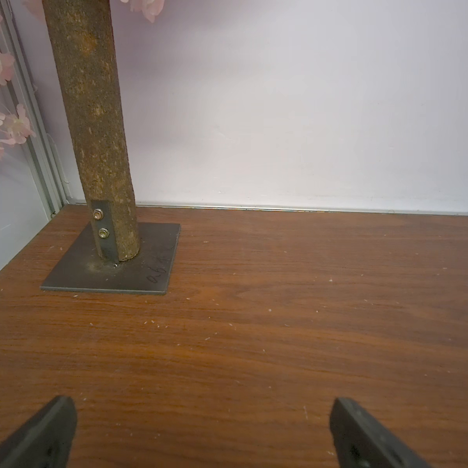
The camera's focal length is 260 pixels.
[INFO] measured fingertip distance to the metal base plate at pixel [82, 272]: 26.2 cm.
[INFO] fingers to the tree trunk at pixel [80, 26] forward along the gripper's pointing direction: 19.0 cm.
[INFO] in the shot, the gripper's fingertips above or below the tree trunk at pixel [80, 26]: Below.
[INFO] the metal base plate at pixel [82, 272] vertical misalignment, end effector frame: 7.5 cm down.
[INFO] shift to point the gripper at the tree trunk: 9.3 cm left and 14.1 cm up.
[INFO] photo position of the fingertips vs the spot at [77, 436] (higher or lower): Higher.
